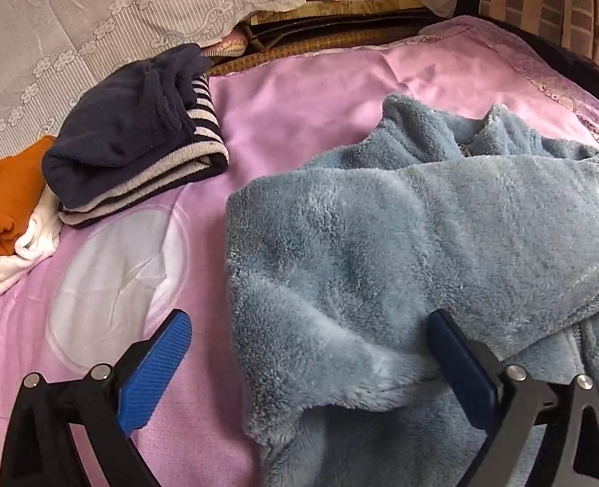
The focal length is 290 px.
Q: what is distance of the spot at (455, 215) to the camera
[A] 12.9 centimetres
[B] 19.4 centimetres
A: A
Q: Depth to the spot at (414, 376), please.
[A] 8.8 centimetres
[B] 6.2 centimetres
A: A
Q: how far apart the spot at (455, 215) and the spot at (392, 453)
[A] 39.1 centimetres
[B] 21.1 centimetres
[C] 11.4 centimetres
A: C
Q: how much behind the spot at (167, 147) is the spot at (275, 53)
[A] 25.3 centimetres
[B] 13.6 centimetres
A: A
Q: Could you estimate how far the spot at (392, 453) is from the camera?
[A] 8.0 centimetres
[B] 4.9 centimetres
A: A
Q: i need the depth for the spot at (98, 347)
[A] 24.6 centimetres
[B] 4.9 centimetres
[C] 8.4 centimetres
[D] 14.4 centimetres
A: D
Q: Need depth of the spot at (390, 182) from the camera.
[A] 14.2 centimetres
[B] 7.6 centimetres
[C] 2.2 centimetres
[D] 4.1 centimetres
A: A
